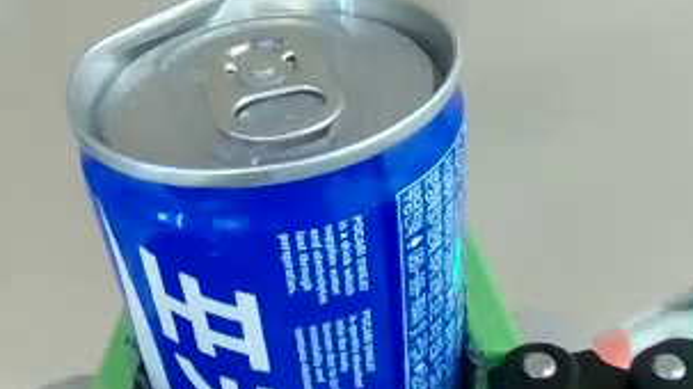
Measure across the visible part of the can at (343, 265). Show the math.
Actual size ≈ 4.4 cm
Edges: (128, 312), (461, 240)
Size in the image = √((461 - 128)² + (312 - 240)²) = 341 px
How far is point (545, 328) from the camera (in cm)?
34.5
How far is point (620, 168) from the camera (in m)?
0.32
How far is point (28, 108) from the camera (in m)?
0.26
